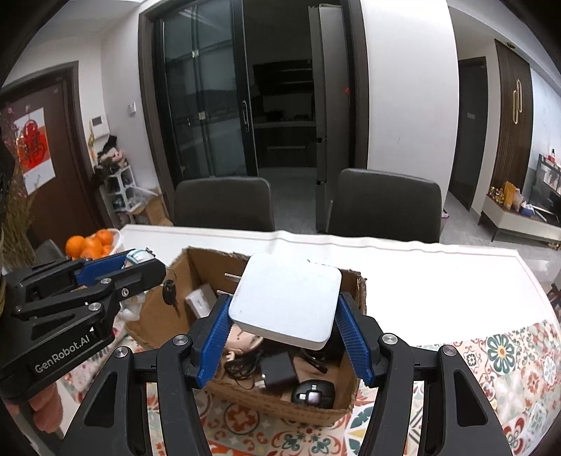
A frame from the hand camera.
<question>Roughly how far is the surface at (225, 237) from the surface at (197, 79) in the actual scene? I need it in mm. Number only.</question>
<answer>1305</answer>
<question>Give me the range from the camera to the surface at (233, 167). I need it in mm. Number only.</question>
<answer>1463</answer>
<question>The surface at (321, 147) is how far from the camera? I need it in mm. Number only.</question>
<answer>1400</answer>
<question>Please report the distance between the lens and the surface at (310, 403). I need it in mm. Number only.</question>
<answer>202</answer>
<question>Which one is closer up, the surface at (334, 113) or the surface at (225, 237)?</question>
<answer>surface at (225, 237)</answer>
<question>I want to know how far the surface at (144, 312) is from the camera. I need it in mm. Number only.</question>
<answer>198</answer>
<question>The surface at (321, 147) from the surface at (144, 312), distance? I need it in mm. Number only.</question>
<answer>1471</answer>
